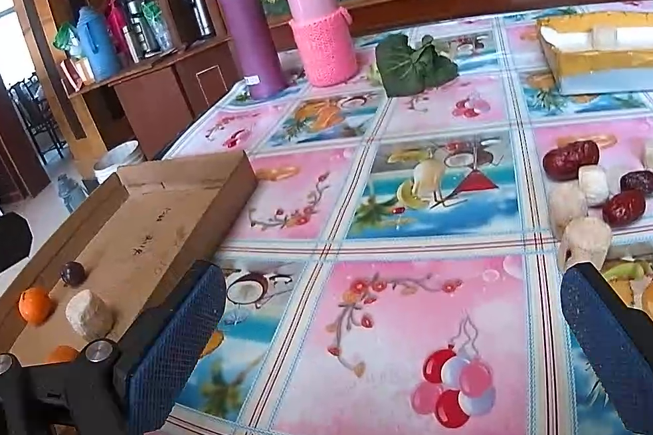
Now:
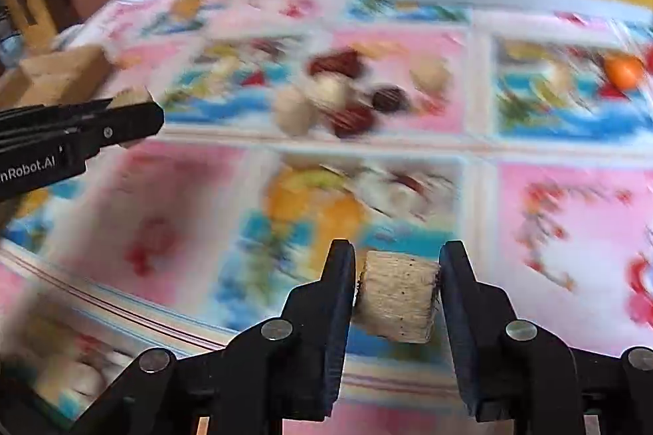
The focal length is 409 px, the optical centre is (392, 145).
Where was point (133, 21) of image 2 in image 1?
[251, 129]
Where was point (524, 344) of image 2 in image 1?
on the gripper
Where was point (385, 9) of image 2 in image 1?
[566, 103]
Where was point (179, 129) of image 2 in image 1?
[410, 245]
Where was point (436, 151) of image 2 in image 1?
out of view
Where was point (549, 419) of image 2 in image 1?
on the gripper
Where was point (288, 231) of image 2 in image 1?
hidden
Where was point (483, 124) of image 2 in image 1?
out of view
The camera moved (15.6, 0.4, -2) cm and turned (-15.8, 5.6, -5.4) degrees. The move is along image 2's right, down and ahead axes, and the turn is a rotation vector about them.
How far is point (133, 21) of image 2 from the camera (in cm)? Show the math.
In image 1: (251, 129)
Lens distortion: too large to triangulate
Depth ≈ 48.8 cm
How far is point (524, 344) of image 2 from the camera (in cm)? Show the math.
In image 1: it moves with the camera, so can't triangulate
Depth ≈ 7.2 cm
